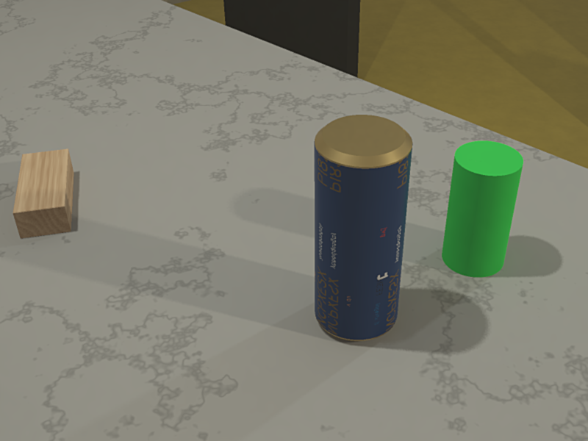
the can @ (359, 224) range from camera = 40 centimetres
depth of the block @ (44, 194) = 56 centimetres
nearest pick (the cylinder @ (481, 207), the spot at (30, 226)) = the cylinder @ (481, 207)
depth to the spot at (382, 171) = 38 centimetres
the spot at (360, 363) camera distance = 45 centimetres
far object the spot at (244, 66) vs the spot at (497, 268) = the spot at (244, 66)
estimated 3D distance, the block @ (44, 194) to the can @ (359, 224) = 27 centimetres
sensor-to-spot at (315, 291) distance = 46 centimetres
